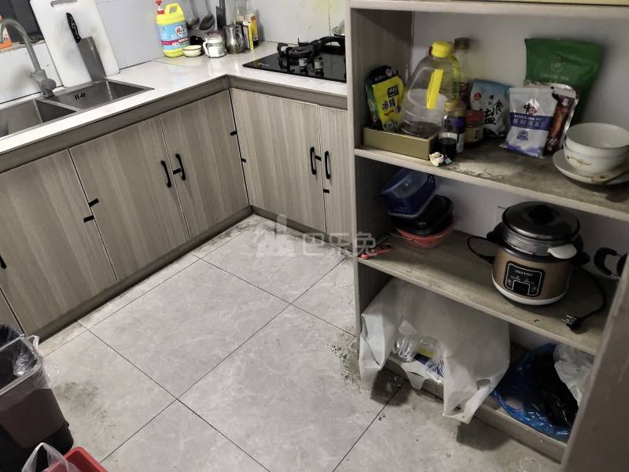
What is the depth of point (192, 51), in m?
2.66
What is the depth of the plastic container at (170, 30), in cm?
268.3
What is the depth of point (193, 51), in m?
2.66
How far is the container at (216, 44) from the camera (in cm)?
262.6
